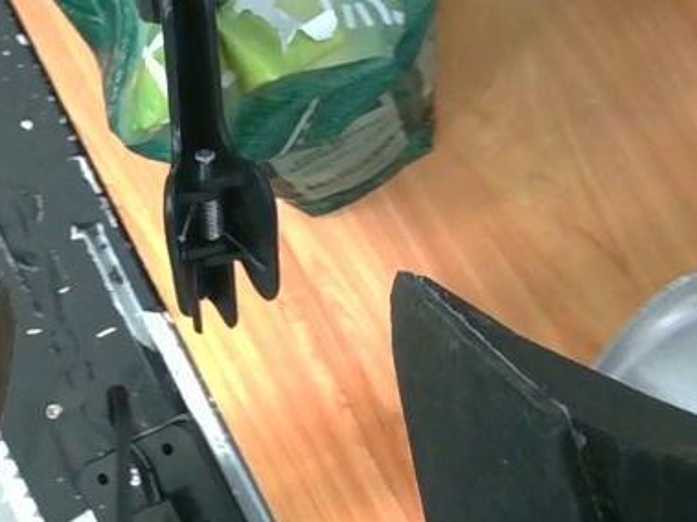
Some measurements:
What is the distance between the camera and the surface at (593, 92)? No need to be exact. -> 33 cm.
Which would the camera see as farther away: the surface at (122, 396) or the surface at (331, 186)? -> The surface at (122, 396).
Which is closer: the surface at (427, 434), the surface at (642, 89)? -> The surface at (427, 434).
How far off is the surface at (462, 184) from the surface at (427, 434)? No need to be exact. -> 23 cm.
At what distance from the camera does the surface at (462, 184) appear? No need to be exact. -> 35 cm.
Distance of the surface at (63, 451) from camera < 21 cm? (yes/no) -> No.
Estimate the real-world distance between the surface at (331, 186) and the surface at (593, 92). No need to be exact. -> 11 cm.
